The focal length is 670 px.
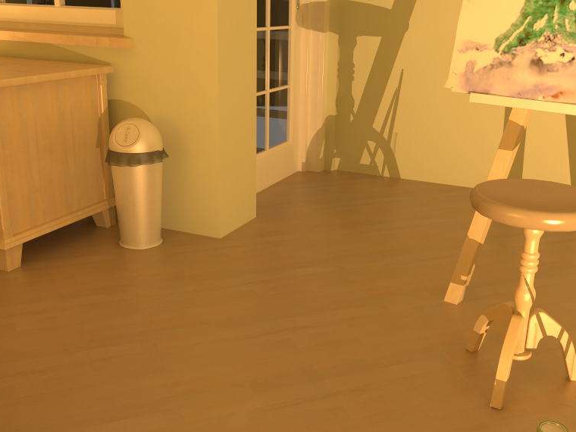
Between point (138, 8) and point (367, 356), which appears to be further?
point (138, 8)

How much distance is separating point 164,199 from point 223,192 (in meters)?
0.29

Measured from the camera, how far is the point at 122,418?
173 cm

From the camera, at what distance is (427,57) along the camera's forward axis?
3756mm

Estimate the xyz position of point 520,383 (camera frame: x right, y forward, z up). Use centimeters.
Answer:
(66, 189, -48)

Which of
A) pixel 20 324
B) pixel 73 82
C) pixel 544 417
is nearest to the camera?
pixel 544 417

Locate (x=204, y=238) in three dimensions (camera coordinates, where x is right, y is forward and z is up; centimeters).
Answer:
(-37, 298, -10)

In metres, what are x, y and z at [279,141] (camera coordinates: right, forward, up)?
(-0.05, 3.87, 0.43)

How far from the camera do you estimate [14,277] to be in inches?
101

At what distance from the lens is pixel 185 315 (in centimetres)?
227

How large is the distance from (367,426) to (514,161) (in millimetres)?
2428

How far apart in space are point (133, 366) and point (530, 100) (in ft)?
4.79

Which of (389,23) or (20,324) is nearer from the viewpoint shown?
(20,324)

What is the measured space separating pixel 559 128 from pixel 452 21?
83cm

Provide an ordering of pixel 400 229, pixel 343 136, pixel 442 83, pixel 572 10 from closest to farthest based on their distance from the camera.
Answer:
pixel 572 10, pixel 400 229, pixel 442 83, pixel 343 136

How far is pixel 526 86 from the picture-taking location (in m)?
2.12

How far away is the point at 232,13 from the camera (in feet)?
9.16

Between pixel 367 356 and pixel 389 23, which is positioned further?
pixel 389 23

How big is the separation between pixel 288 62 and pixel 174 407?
2489 mm

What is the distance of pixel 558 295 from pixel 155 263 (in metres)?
1.55

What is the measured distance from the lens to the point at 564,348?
73.8 inches

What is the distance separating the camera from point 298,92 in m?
3.97

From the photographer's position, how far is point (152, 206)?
2816 mm
